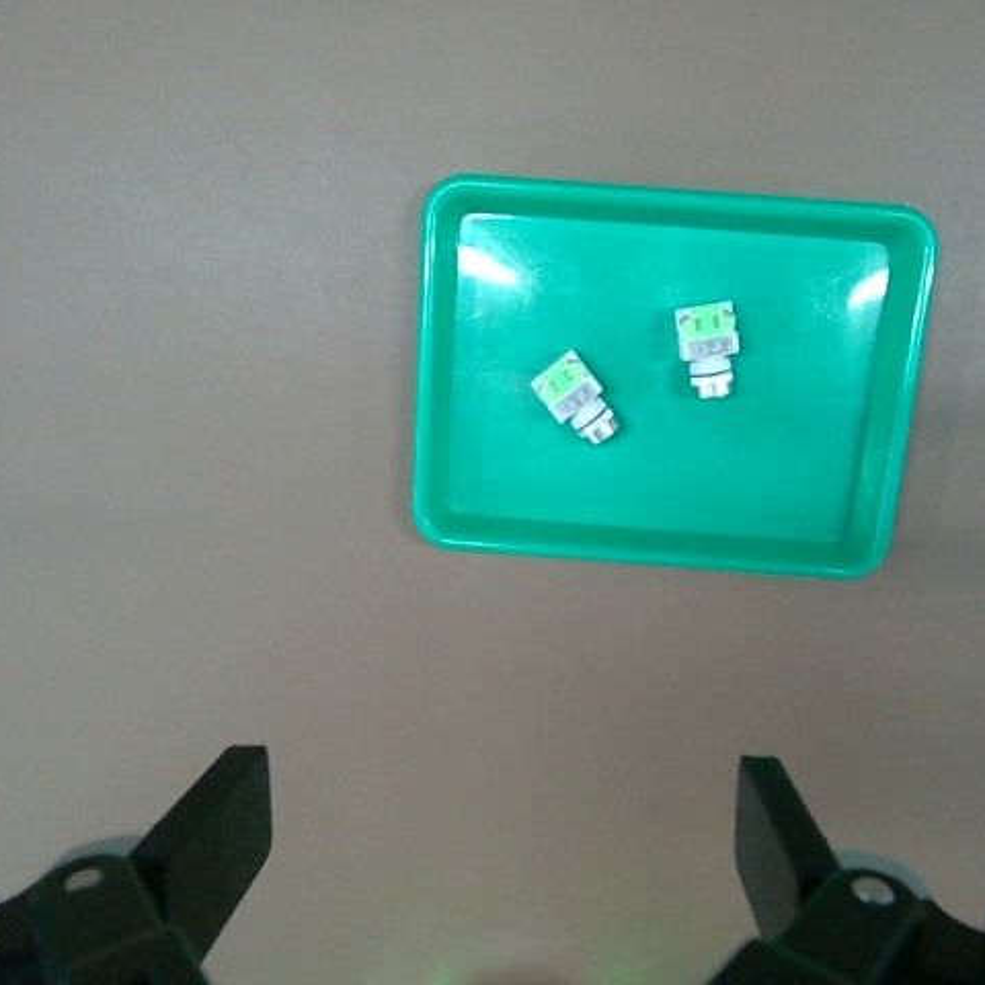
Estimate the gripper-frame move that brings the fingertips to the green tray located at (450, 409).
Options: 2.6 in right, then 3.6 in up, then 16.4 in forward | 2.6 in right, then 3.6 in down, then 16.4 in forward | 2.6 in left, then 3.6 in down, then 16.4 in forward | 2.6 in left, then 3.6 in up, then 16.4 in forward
2.6 in left, then 3.6 in up, then 16.4 in forward
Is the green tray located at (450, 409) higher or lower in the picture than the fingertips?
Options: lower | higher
higher
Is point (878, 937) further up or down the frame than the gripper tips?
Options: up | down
down
